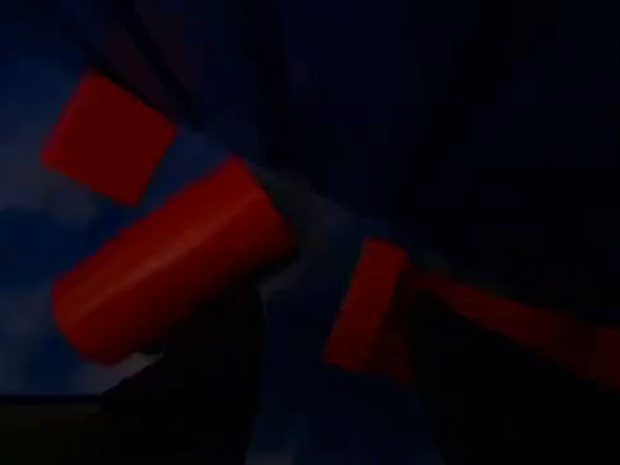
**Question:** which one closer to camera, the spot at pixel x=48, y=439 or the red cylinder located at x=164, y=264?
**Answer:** The spot at pixel x=48, y=439, by the look of it.

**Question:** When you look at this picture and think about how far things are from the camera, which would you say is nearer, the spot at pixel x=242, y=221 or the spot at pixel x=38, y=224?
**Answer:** I'd say the spot at pixel x=242, y=221.

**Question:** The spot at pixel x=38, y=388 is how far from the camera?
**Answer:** About 131 mm from the camera.

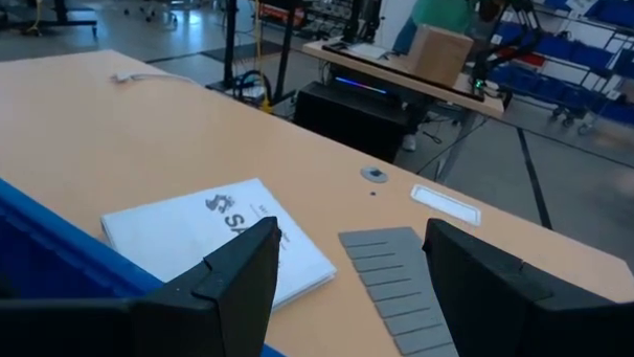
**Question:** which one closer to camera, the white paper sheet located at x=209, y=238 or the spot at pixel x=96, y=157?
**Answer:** The white paper sheet located at x=209, y=238, by the look of it.

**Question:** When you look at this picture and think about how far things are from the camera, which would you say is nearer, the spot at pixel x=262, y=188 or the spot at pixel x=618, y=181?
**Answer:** I'd say the spot at pixel x=262, y=188.

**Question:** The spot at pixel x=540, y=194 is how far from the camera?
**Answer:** About 2771 mm from the camera.

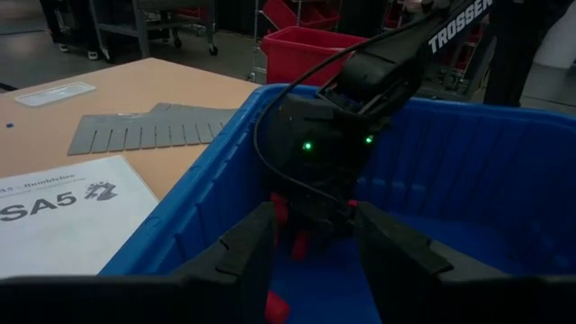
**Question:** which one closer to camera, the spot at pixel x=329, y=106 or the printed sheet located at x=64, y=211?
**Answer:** The spot at pixel x=329, y=106, by the look of it.

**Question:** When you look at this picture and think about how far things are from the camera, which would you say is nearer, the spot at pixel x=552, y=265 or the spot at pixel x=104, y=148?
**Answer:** I'd say the spot at pixel x=552, y=265.

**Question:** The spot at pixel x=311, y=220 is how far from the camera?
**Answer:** About 316 mm from the camera.

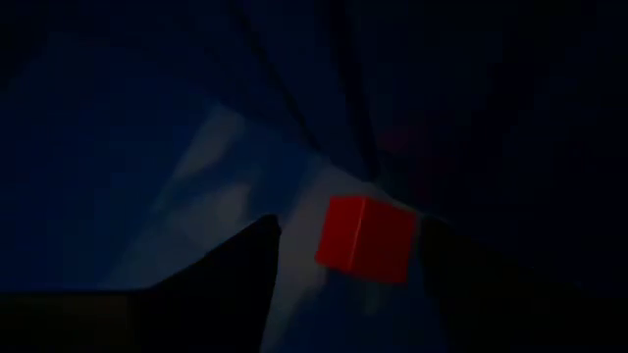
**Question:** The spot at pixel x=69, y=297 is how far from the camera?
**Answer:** About 37 mm from the camera.

